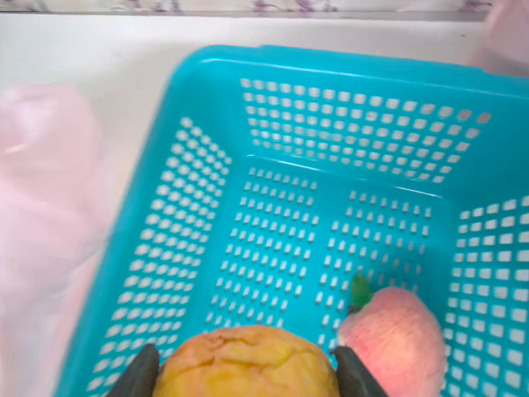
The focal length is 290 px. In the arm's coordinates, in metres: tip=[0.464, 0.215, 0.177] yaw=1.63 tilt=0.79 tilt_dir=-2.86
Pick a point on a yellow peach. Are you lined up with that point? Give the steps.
Yellow peach: at (249, 388)
Where the gripper would land if lowered straight down: (247, 363)
Gap right in the picture ≈ 0.006 m
Gap up in the picture ≈ 0.001 m
Picture right, in the arm's axes = (cos(yaw), sin(yaw)) = (cos(1.63), sin(1.63)) = (-0.059, 0.998)
Picture up, in the arm's axes = (-sin(yaw), cos(yaw)) = (-0.998, -0.059)
Move = gap right × picture right + gap up × picture up = 0.006 × (-0.059, 0.998) + 0.001 × (-0.998, -0.059) = (-0.001, 0.006) m
New position = tip + move = (0.464, 0.215) + (-0.001, 0.006) = (0.463, 0.221) m
Distance to move = √((-0.001)² + 0.006²) = 0.006 m
Lined up (within 0.02 m)? 0.006 < 0.02, so yes
